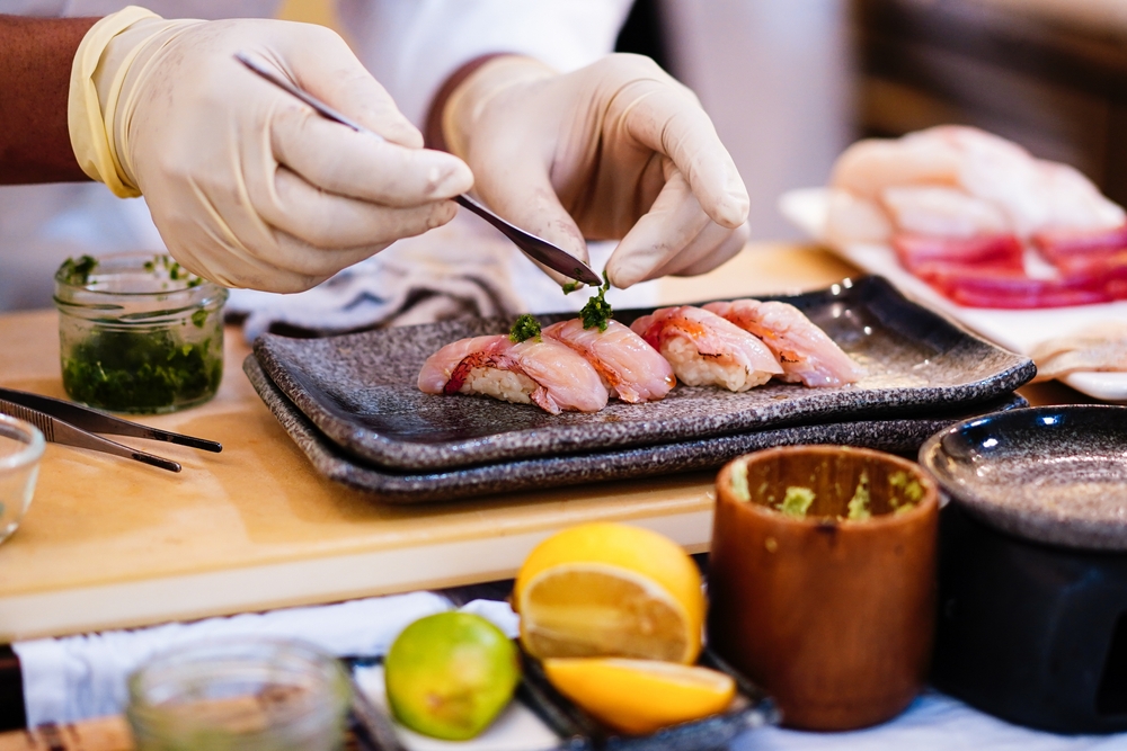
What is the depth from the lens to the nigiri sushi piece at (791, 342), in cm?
124.8
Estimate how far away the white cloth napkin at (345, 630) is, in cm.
103.4
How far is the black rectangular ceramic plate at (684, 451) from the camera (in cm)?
112.3
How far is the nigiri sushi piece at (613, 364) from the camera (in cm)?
121.9
